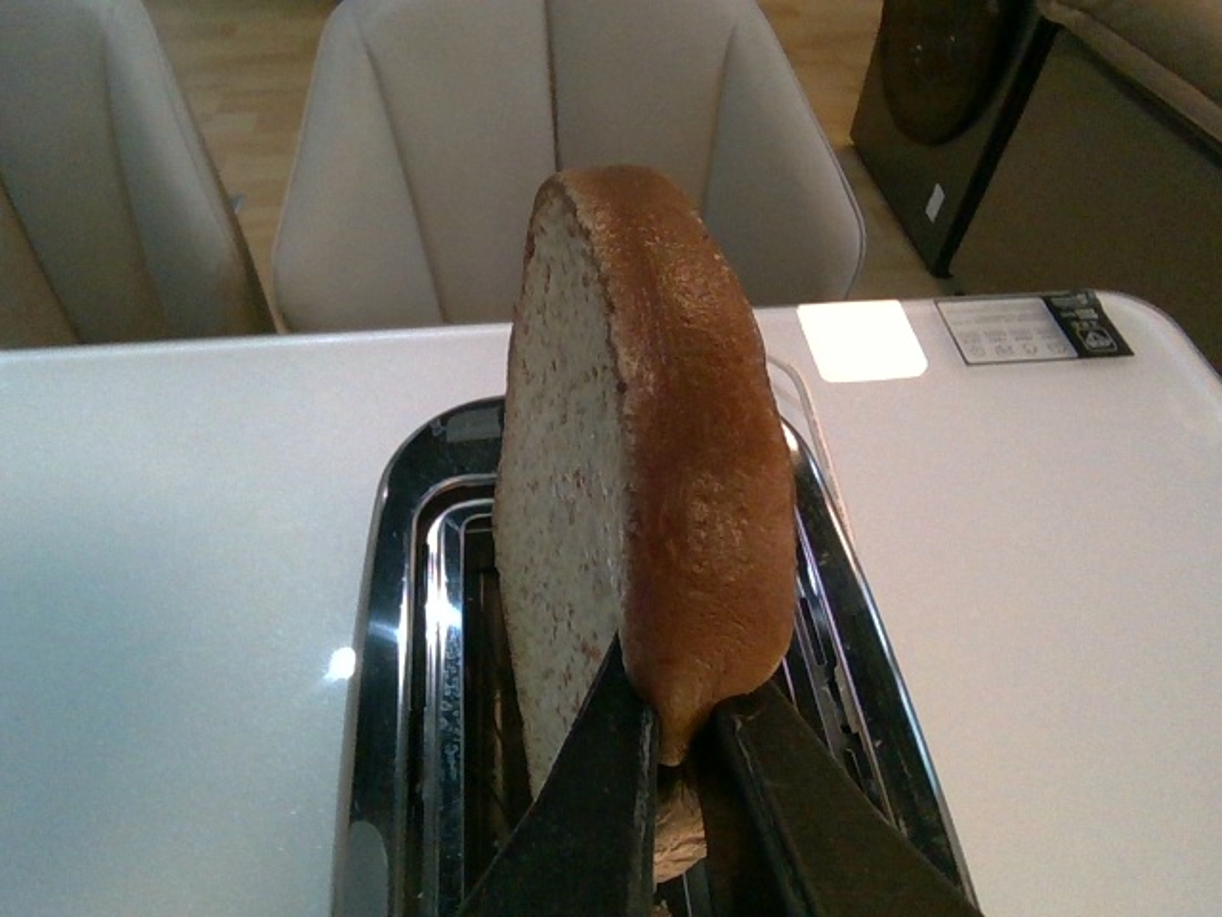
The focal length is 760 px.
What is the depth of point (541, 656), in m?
0.147
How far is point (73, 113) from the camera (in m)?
0.615
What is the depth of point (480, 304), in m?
0.705
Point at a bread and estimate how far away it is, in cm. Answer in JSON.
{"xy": [642, 516], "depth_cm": 7.7}
